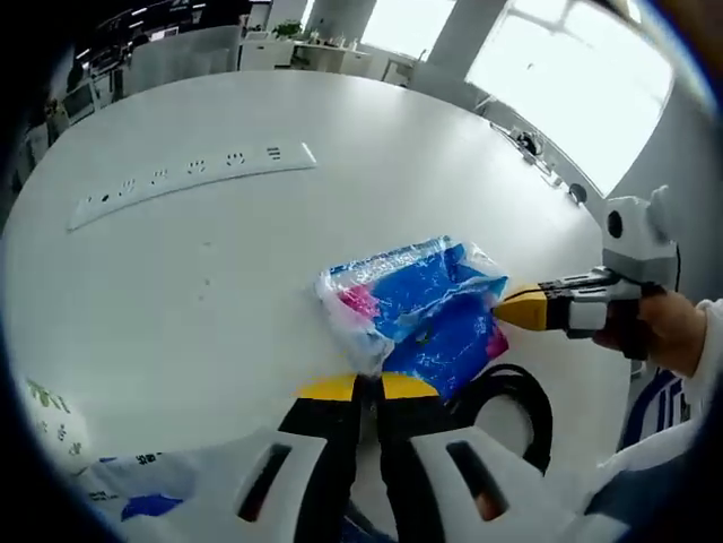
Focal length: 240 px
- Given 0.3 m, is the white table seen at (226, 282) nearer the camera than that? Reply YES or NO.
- YES.
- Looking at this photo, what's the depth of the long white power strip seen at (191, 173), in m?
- 0.167 m, roughly.
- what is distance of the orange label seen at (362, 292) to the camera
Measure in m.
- I can't tell, because I don't see any orange label.
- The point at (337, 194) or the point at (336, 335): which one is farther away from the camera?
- That would be the point at (337, 194).
